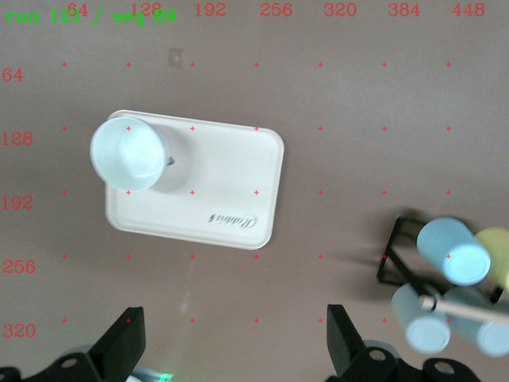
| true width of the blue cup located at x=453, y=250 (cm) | 6.9 |
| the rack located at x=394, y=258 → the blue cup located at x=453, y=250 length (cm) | 13.1 |
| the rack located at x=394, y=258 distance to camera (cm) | 52.6 |
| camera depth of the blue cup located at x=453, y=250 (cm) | 40.3 |
